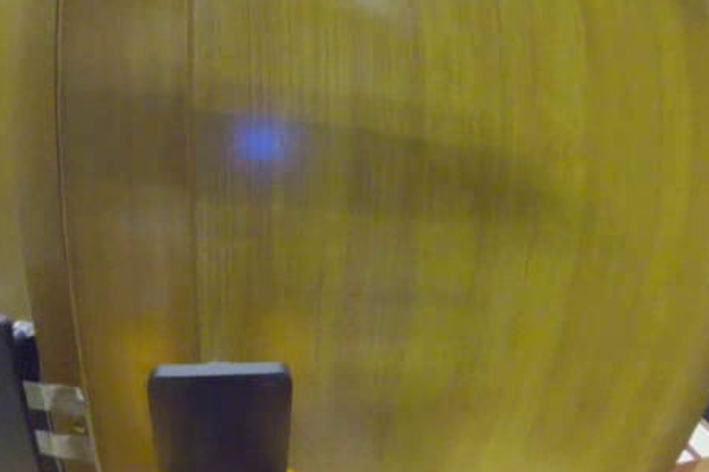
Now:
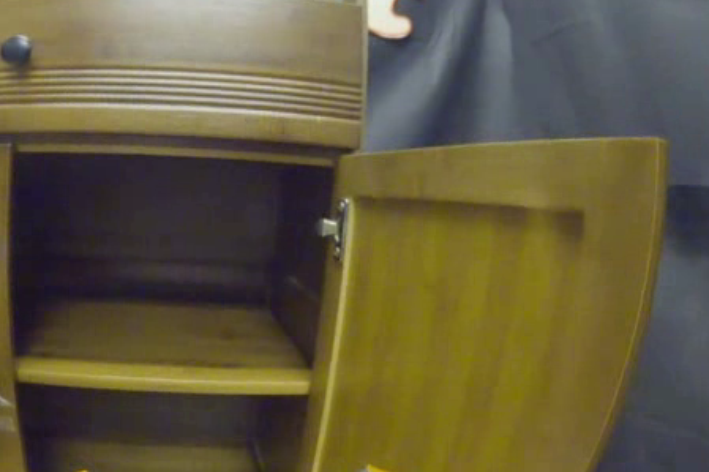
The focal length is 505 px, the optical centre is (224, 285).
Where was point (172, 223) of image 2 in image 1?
hidden
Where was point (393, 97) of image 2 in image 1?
out of view
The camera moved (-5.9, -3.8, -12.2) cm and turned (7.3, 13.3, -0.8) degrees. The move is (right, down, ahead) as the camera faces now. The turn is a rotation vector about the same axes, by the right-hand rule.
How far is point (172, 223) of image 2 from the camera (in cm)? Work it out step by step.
In image 1: hidden, so can't triangulate
Estimated depth ~ 77.9 cm
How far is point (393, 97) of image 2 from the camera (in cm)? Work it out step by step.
In image 1: out of view, so can't triangulate
Estimated depth ~ 103.7 cm
